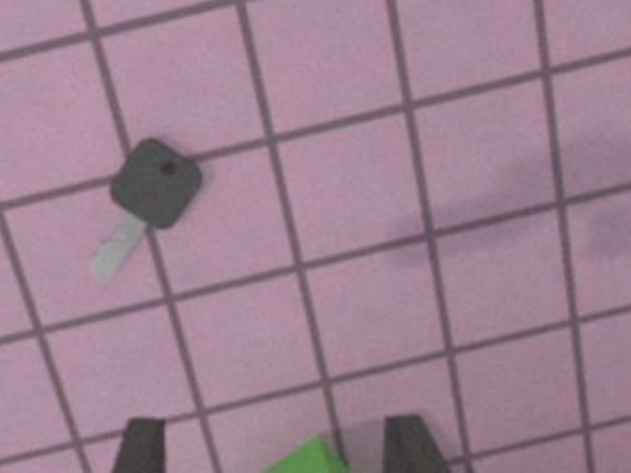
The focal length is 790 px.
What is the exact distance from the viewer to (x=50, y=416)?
0.218 meters

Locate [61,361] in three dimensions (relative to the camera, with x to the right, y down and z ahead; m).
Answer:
(-0.070, 0.035, 0.213)

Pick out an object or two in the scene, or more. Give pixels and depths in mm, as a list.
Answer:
- key (145, 200): 199 mm

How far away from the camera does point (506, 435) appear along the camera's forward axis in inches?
9.66

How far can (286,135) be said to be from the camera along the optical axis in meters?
0.203

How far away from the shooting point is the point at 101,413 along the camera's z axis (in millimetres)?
221

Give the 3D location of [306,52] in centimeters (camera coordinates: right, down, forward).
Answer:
(-0.2, -4.6, 19.7)

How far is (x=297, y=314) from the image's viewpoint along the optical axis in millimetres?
220

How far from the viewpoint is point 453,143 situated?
8.32 inches

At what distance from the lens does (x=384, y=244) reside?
0.218 meters

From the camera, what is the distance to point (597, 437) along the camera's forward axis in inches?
9.87
